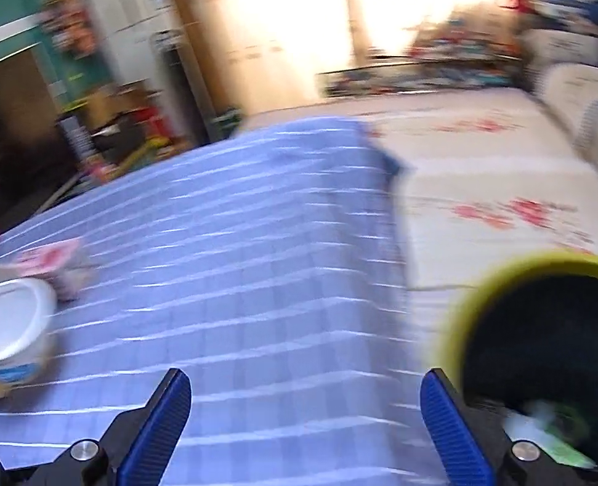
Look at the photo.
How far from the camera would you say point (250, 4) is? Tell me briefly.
234.5 centimeters or so.
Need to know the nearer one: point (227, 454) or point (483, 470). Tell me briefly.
Point (483, 470) is in front.
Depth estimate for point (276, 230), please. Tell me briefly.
I'd estimate 30.8 centimeters.
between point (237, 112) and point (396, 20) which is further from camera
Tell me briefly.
Point (237, 112), it's more distant.
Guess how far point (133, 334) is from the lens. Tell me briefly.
It's 25.4 centimeters away.
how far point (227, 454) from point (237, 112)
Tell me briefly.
They're about 279.0 centimeters apart.
